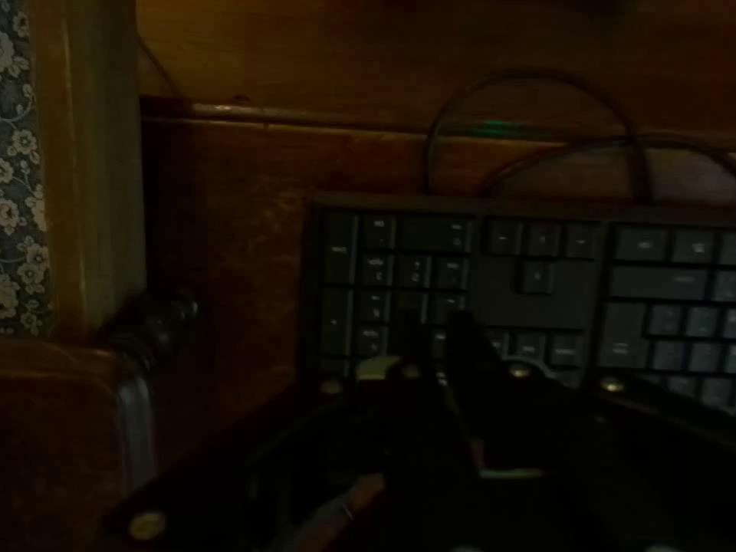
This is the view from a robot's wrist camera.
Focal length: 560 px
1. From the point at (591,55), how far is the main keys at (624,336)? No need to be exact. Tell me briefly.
~99 cm
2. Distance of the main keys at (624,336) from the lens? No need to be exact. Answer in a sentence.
It's about 30 cm away.
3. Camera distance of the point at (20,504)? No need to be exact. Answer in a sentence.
It's 21 cm away.
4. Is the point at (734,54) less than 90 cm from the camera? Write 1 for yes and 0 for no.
0
